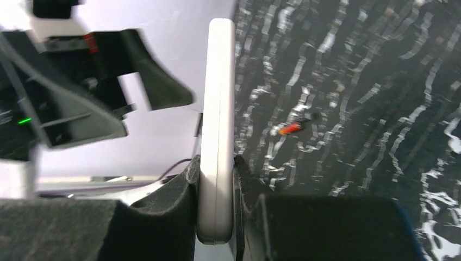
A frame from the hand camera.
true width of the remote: 1.6 cm
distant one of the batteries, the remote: The batteries
